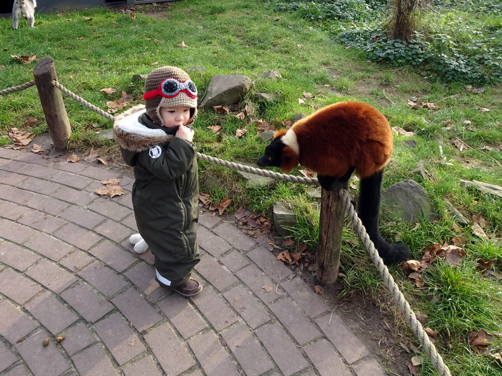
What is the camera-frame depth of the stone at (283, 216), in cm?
327.5
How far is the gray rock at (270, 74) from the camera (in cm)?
550.0
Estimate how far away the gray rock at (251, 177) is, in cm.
373.5
